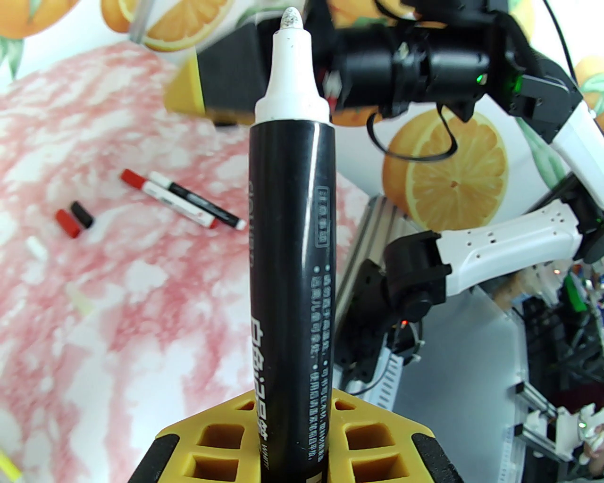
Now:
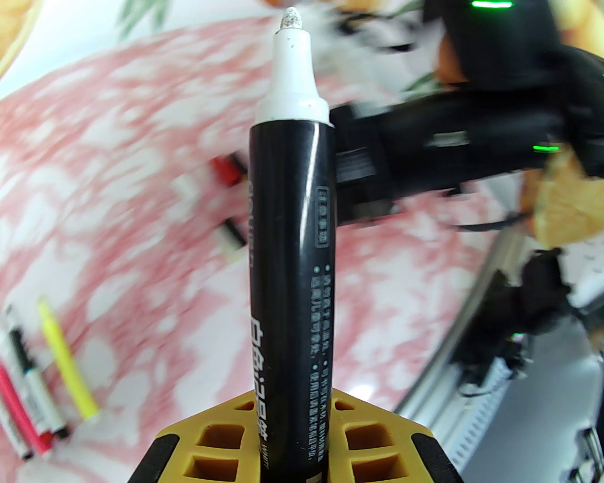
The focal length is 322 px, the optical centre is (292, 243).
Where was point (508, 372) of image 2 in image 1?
[400, 359]
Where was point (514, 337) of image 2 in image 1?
[399, 324]
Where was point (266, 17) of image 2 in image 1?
[114, 43]
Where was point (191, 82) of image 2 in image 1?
[38, 131]
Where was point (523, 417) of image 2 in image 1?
[431, 397]
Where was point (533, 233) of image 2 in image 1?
[405, 213]
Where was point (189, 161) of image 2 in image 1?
[37, 218]
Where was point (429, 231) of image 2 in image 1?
hidden
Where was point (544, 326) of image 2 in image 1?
[419, 313]
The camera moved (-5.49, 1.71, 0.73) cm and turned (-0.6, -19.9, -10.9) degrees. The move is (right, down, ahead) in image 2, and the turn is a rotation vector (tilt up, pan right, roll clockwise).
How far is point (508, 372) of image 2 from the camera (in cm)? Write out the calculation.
Same point in image 1: (400, 359)
Lens distortion: too large to triangulate
Estimated depth ≈ 34.1 cm
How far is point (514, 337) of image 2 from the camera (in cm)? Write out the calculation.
Same point in image 1: (399, 324)
Lens distortion: too large to triangulate
Estimated depth ≈ 34.7 cm
